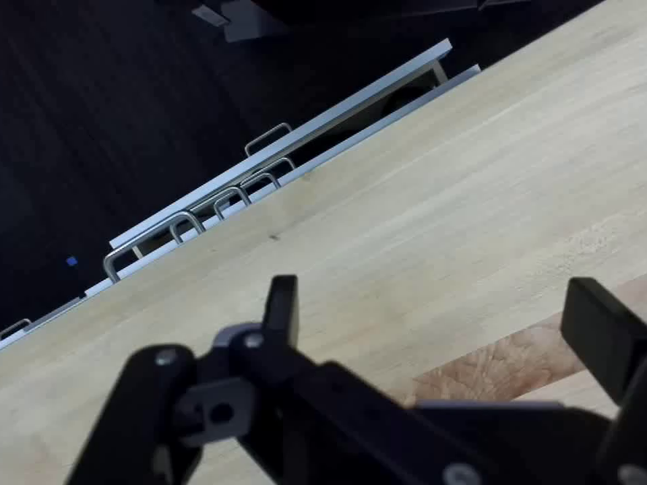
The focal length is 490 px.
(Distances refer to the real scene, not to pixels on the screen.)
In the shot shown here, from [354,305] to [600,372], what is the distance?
0.19 metres

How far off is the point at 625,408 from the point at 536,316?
23.4 cm

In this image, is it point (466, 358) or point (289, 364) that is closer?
point (289, 364)

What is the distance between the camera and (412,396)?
1.085 feet

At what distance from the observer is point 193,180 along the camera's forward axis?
1.25 m

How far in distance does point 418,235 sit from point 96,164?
118.5 centimetres

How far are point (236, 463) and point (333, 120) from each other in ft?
2.48

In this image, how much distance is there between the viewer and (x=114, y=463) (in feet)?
0.26

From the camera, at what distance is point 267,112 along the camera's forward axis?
118.9cm

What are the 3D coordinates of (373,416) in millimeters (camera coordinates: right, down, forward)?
(8, 30, 84)

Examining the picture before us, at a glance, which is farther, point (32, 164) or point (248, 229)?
point (32, 164)

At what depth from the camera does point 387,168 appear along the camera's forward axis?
0.30 meters

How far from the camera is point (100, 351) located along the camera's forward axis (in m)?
0.36

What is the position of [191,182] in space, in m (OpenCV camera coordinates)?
(-0.330, -0.150, 1.256)

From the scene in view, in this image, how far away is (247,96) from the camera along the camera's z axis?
1.19m

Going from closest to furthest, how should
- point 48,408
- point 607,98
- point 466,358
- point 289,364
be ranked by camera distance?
point 289,364 < point 607,98 < point 466,358 < point 48,408

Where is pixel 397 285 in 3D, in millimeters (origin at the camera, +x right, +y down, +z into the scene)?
(47, 28, 313)

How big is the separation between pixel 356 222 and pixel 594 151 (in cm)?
14.3

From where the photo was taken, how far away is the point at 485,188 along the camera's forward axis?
0.29 m

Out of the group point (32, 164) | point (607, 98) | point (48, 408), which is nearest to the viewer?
point (607, 98)

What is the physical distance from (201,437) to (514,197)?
0.24m

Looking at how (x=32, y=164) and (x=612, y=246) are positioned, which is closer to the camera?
(x=612, y=246)

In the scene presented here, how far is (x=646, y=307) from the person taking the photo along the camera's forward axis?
294mm
